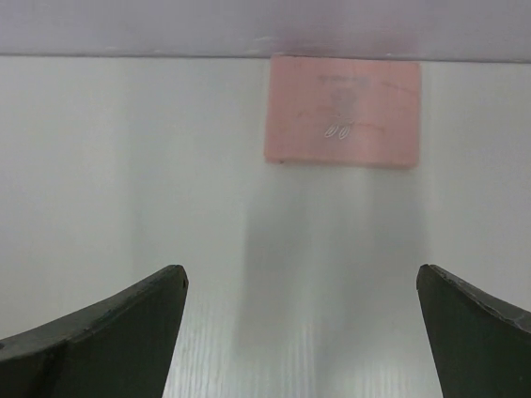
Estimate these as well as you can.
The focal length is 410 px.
fingertips to the little card (cm): 8.8
